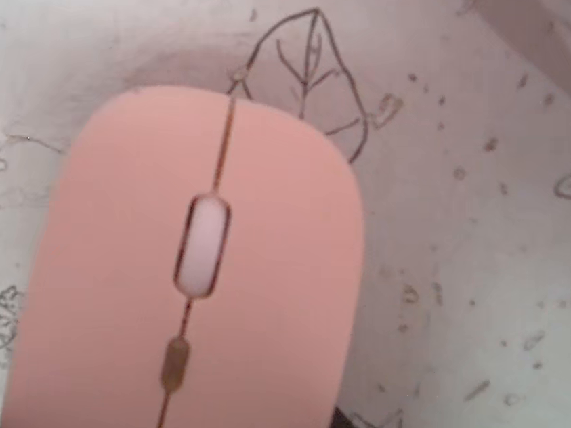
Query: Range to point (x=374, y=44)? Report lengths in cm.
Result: 9.6 centimeters
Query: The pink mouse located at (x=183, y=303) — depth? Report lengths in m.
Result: 0.076 meters
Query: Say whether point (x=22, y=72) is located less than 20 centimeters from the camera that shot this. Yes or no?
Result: yes
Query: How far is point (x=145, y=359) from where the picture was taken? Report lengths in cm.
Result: 7.6 centimeters
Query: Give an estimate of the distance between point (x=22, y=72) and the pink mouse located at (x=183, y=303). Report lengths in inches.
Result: 2.2 inches
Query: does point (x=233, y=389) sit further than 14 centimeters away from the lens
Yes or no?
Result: no
